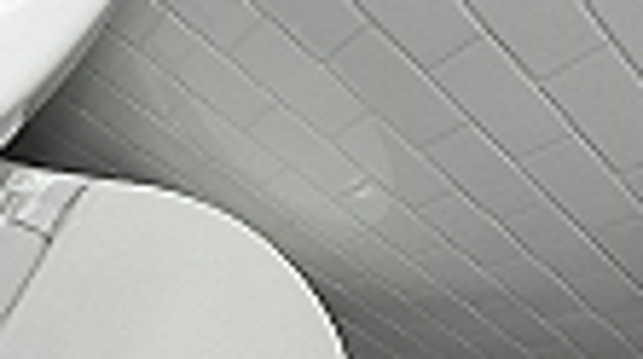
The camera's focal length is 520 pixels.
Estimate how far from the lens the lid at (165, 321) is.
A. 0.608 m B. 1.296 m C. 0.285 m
A.
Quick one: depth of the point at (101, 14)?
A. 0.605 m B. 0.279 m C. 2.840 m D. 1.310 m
B.
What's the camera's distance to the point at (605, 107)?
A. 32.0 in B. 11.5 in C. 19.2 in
C.
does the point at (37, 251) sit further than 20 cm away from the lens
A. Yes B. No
A.
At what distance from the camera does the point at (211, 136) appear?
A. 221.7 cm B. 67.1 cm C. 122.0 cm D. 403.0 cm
B.
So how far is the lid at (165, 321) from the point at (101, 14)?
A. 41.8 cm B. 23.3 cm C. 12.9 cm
A.
